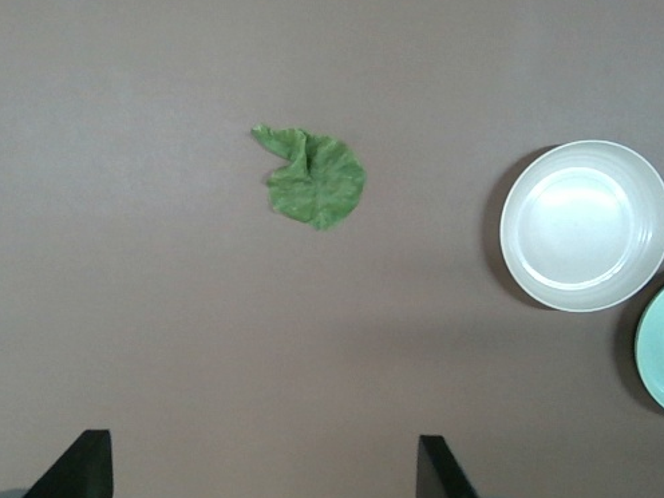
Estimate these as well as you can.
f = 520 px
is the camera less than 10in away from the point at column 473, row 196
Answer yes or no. no
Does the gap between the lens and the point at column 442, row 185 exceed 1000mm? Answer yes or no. no
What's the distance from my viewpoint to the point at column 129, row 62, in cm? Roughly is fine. 59cm
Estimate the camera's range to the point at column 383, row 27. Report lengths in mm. 602mm
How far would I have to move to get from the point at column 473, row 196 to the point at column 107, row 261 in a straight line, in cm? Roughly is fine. 44cm
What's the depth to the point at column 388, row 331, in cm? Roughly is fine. 64cm
